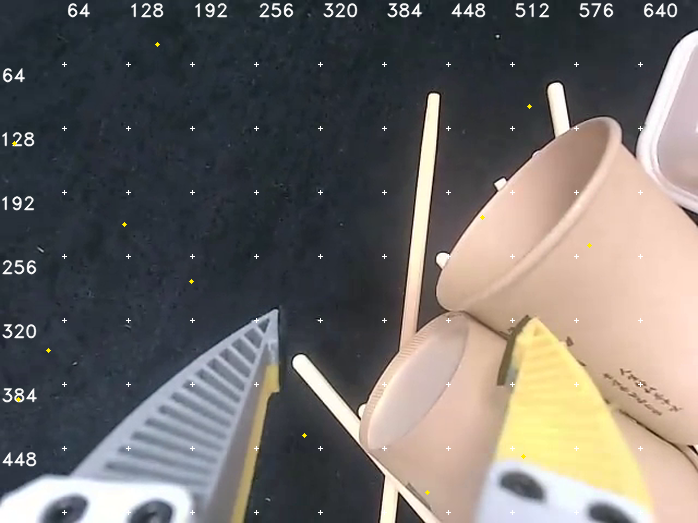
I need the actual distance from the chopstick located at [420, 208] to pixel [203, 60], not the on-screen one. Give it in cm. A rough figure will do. 10 cm
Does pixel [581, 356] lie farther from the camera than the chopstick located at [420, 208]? no
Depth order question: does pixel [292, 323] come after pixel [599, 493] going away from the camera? yes
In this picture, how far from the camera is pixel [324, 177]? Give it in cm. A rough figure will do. 19 cm
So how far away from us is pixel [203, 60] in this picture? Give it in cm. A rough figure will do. 19 cm
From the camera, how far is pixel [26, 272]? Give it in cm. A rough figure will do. 18 cm
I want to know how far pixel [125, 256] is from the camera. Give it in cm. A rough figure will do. 18 cm
